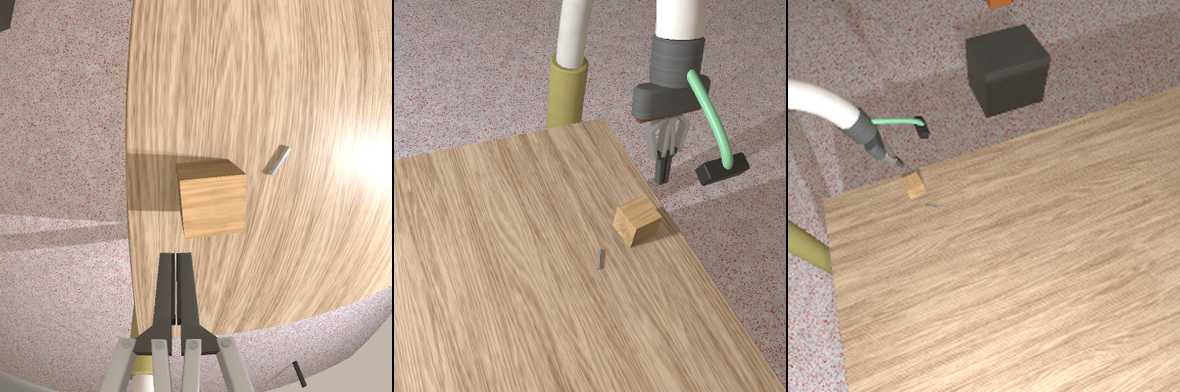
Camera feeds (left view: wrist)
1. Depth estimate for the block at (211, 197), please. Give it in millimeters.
167mm.
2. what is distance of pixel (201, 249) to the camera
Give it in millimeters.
251mm.
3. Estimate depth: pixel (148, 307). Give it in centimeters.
28.2cm.
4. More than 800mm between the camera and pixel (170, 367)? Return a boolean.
True
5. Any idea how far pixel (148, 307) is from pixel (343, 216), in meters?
0.320m.
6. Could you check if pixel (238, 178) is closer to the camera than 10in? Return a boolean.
True
